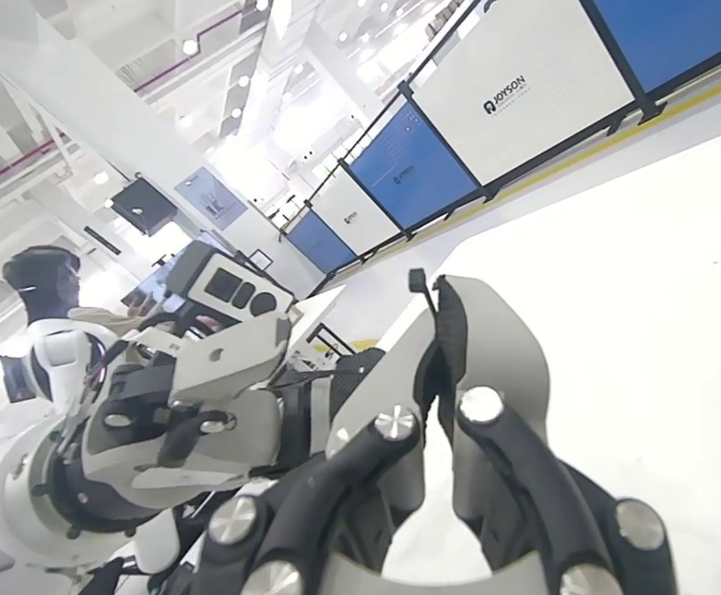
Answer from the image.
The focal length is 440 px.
The point at <58, 350> appears at a camera distance of 1.33 meters.
Depth-wise, of the point at <584, 139> and the point at <674, 255>, the nearer is the point at <674, 255>.
The point at <477, 19> is at a depth of 2.29 meters.
The range from the camera to the point at <692, 397> is 0.22 meters.
Looking through the camera, the point at <587, 87> is about 2.13 meters away.
